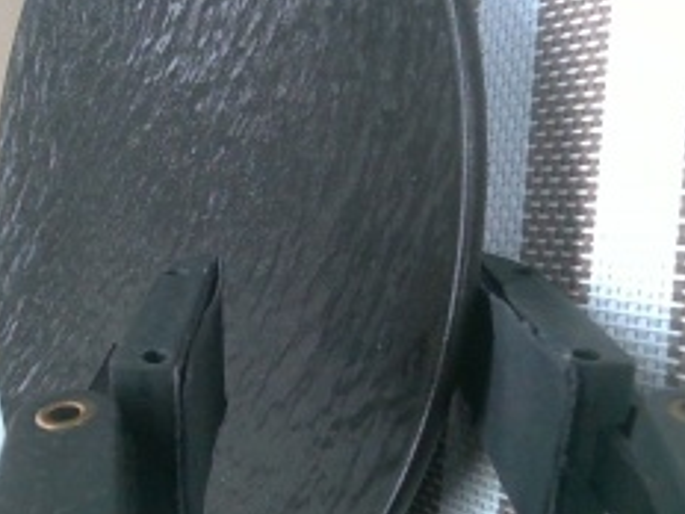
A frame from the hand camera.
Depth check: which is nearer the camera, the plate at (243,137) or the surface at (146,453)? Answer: The surface at (146,453)
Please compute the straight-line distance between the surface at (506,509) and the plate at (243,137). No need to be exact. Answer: Roughly 9 cm
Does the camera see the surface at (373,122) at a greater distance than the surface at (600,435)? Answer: Yes
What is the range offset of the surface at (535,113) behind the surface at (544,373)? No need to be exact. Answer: Roughly 3 cm
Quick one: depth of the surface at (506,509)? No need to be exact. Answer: Roughly 10 cm
